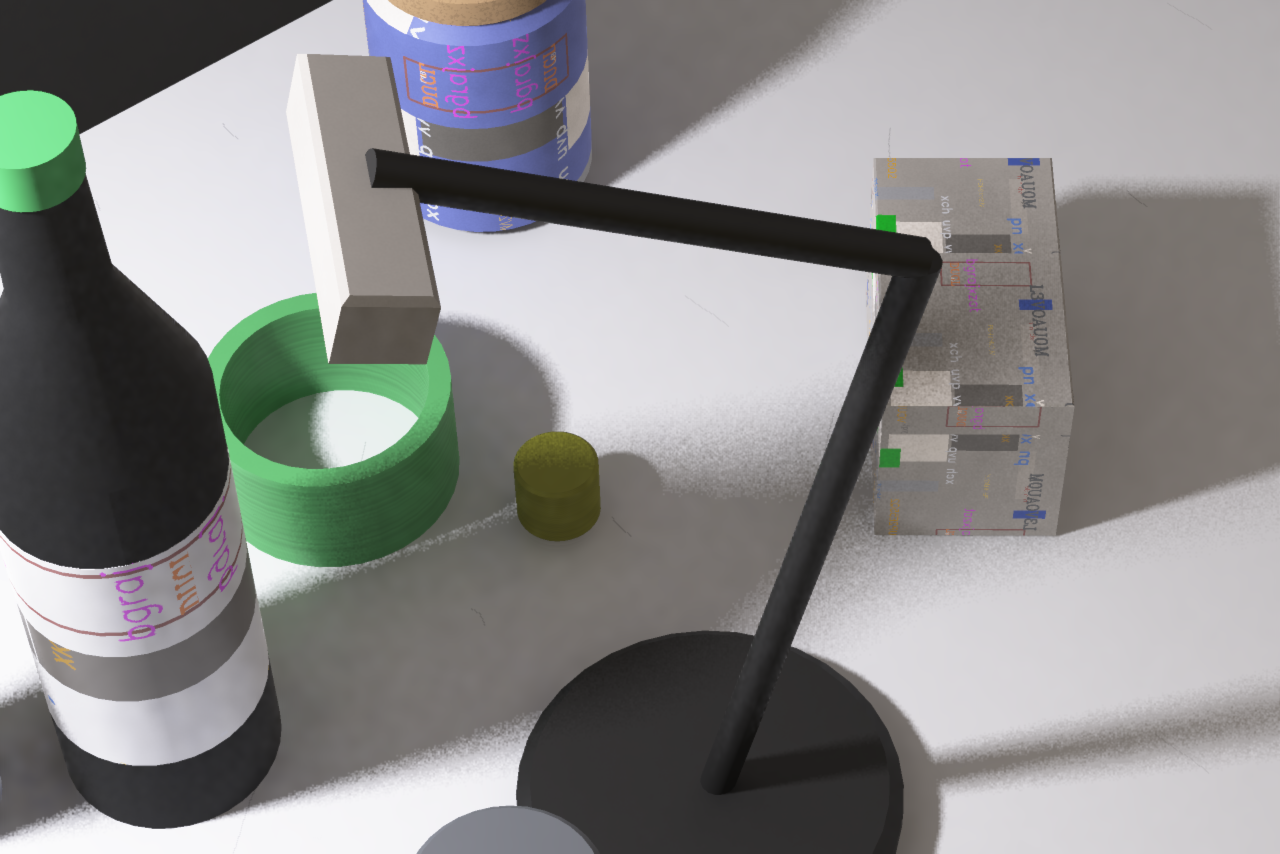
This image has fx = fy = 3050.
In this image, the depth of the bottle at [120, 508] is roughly 0.905 metres.
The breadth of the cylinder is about 0.030 metres.
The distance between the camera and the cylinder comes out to 1.096 metres.
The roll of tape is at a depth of 1.080 metres.
